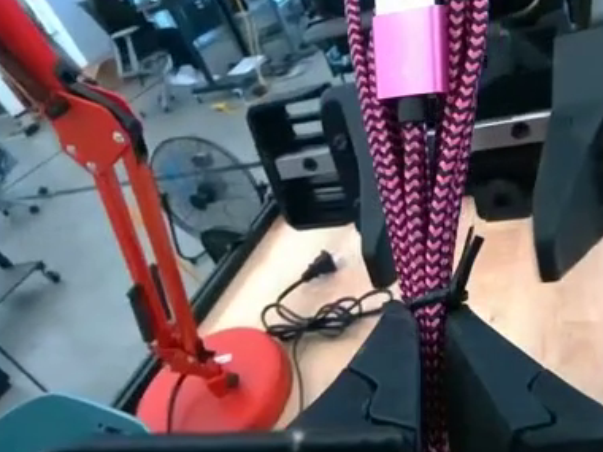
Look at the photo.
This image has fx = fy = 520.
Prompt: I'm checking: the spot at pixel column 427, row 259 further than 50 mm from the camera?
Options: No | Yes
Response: Yes

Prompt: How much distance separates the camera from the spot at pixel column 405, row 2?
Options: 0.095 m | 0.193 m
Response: 0.095 m

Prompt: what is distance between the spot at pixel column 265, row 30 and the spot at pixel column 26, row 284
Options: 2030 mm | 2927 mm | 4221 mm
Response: 2927 mm

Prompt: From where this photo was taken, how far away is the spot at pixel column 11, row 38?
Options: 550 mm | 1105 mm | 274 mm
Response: 274 mm

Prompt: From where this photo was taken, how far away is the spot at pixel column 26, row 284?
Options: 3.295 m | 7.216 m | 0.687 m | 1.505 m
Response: 3.295 m

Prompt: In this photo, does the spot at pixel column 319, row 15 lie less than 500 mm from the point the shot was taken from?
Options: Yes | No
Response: No

